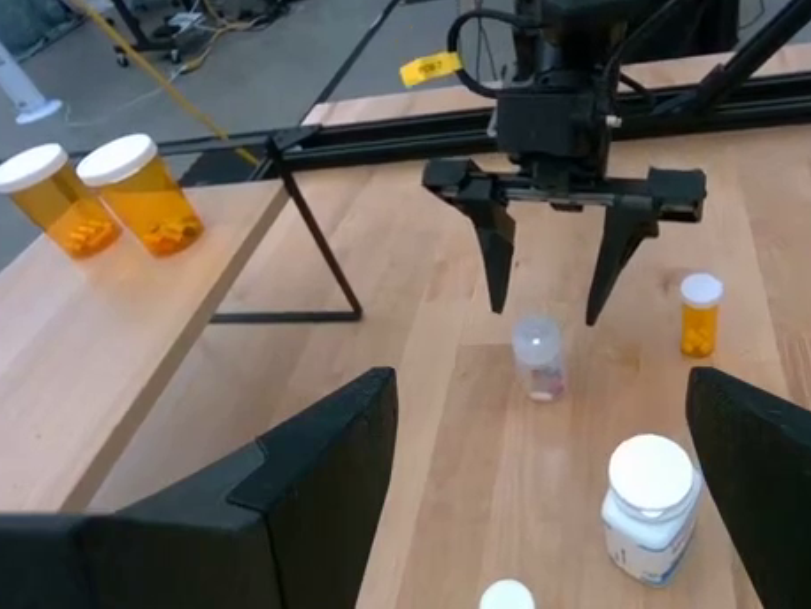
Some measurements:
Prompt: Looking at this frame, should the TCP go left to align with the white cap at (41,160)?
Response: yes

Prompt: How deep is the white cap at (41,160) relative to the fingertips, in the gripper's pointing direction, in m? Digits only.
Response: 0.269

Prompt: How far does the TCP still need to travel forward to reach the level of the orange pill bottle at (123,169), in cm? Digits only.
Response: 23.7

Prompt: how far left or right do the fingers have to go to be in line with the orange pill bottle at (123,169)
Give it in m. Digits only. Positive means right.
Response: -0.222

